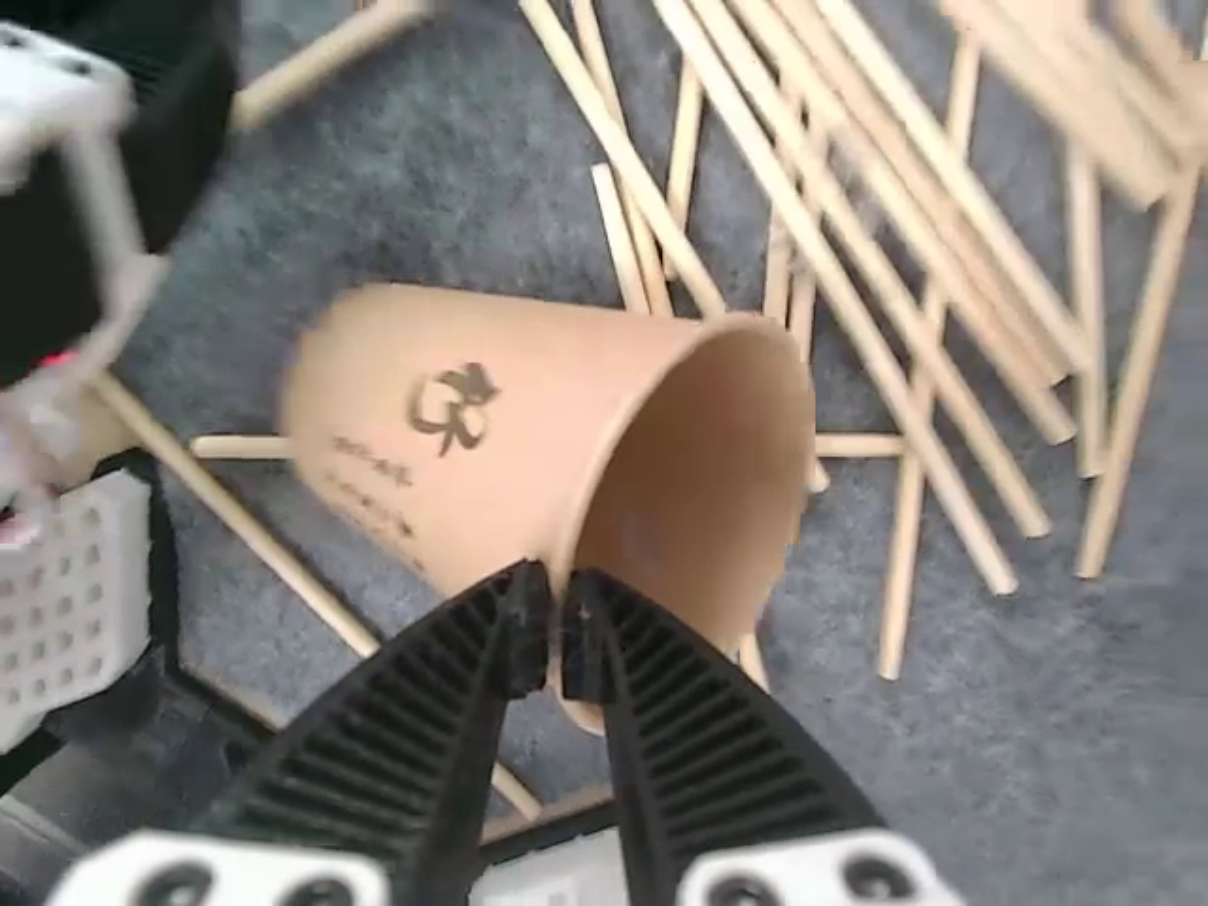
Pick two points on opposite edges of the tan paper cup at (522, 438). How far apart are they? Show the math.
Physical span ≈ 13.4 cm
Endpoints: (285, 389), (803, 496)
Apparent span = sqrt((803 - 285)^2 + (496 - 389)^2) = 529 px
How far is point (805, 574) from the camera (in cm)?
24.1
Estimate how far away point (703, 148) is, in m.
0.216
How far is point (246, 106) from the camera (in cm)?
21.3
